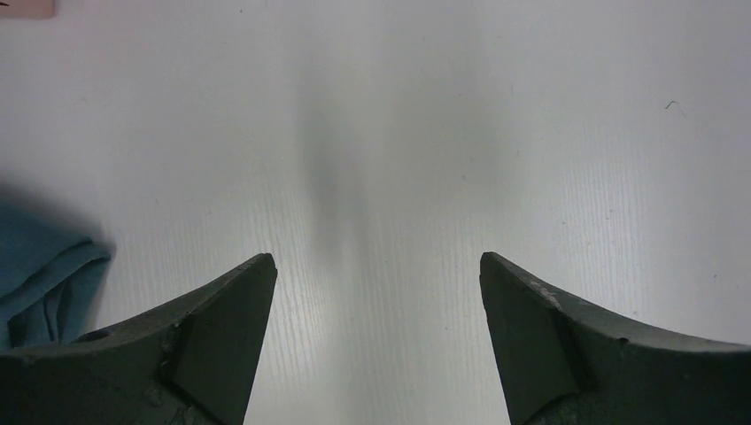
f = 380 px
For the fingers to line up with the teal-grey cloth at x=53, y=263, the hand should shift 191 mm to the left.
